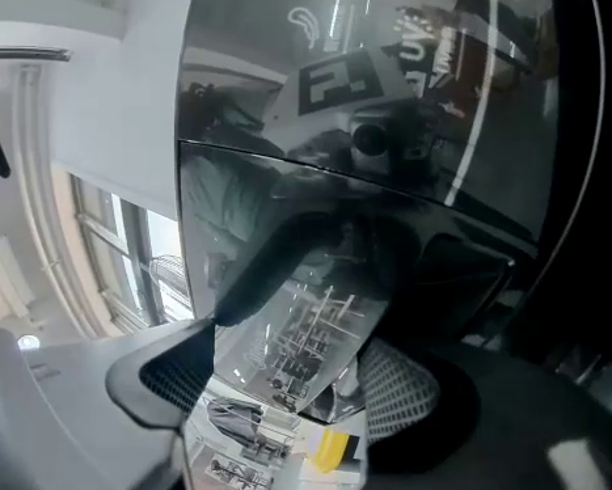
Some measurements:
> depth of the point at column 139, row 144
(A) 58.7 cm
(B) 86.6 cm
B
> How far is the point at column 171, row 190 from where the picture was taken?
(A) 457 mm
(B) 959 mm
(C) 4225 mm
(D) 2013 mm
B
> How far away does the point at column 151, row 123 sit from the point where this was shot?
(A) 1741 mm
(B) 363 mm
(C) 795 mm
C
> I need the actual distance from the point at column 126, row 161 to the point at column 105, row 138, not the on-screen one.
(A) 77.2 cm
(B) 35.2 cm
B
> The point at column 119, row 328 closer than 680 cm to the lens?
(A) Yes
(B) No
A
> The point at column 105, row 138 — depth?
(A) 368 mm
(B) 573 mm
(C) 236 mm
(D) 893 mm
D
